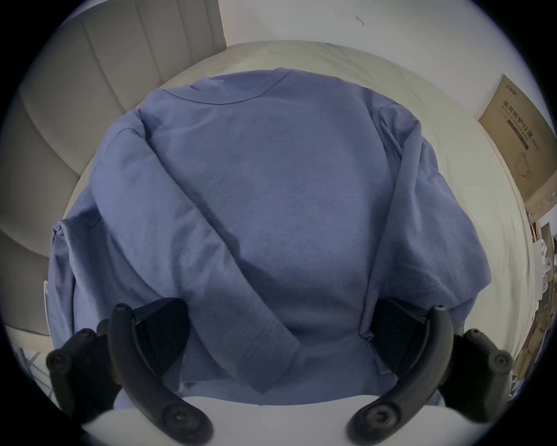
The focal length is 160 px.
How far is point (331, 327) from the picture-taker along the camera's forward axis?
0.08 meters

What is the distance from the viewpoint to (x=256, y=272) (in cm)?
10.3

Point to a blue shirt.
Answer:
(271,181)

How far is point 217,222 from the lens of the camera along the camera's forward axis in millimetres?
110

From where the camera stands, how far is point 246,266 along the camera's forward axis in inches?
4.10

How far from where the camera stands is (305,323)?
0.08 metres

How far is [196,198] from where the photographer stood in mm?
114
